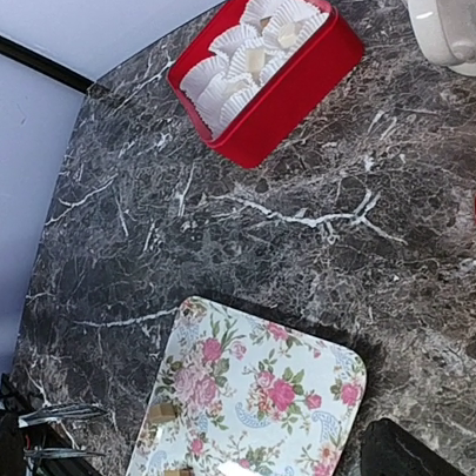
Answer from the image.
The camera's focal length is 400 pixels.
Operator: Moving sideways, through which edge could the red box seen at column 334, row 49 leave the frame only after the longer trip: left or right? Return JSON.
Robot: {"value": "left"}
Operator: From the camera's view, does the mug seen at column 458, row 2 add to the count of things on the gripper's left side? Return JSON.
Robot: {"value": "no"}
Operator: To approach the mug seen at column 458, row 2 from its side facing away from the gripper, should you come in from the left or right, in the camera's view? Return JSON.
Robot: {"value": "right"}
